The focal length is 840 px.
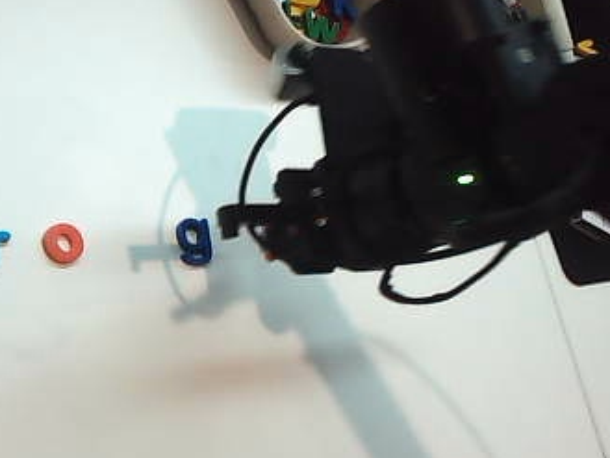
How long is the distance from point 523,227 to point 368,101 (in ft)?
0.43

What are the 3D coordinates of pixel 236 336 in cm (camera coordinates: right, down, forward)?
(-4.4, 7.0, 54.2)

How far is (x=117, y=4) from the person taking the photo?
0.58m

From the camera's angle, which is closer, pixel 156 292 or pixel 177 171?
pixel 156 292

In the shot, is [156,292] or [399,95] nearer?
[399,95]

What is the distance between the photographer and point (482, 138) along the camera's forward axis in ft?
1.17

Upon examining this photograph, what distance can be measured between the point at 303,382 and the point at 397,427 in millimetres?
80

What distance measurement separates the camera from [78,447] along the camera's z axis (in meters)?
0.46

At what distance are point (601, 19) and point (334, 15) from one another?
1.216ft

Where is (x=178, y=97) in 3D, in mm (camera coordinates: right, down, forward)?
(-88, -92, 584)

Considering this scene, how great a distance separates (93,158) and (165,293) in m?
0.10

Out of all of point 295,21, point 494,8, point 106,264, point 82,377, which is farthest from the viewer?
point 295,21

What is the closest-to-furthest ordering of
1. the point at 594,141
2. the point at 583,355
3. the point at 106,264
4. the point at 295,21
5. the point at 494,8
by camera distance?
the point at 594,141, the point at 494,8, the point at 106,264, the point at 295,21, the point at 583,355

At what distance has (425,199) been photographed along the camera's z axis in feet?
1.25

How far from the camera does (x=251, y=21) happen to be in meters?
0.65

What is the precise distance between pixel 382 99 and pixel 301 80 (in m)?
0.19

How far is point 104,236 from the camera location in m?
0.51

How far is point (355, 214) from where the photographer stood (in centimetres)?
42.8

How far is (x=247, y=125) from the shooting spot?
0.61 m

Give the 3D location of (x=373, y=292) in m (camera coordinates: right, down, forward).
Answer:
(0.049, 0.046, 0.621)

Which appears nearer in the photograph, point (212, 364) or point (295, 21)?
point (212, 364)

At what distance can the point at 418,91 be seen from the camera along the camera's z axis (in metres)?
0.36

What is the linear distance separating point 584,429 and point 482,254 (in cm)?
15.7
